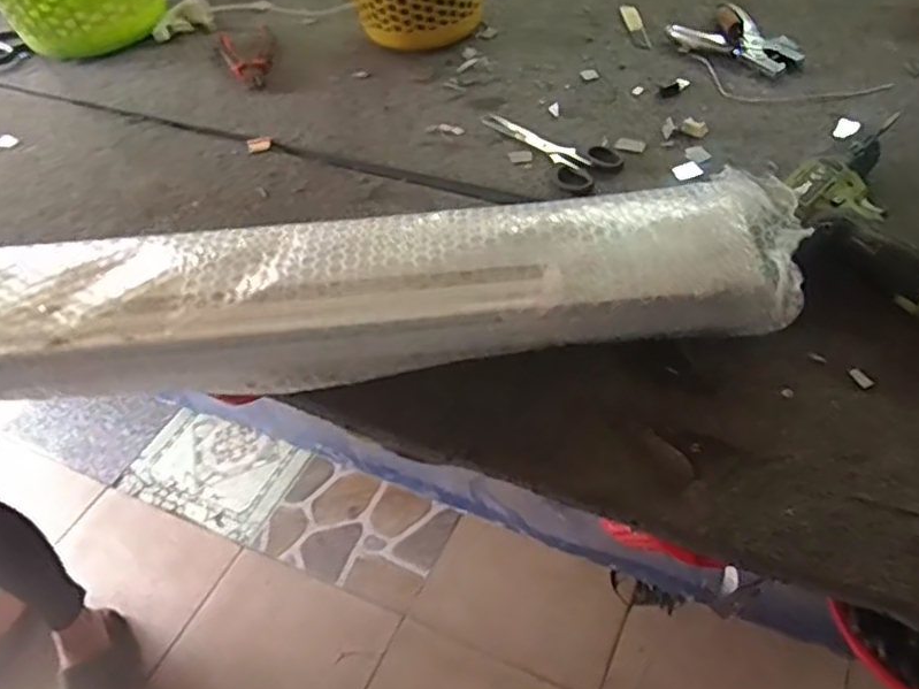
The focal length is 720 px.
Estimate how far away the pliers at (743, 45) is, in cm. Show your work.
Opposite edges: (668, 24), (802, 65)
True span across the line of sight ≈ 16.2 cm
Span in pixels = √((802 - 668)² + (65 - 24)²) = 140 px
Depth = focal length · true span / span in pixels = 720 · 16.2 / 140 = 83.3 cm
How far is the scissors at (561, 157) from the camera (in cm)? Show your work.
Opposite edges: (483, 121), (624, 164)
True span across the line of sight ≈ 15.2 cm
Span in pixels = √((624 - 483)² + (164 - 121)²) = 147 px
Depth = focal length · true span / span in pixels = 720 · 15.2 / 147 = 74.4 cm
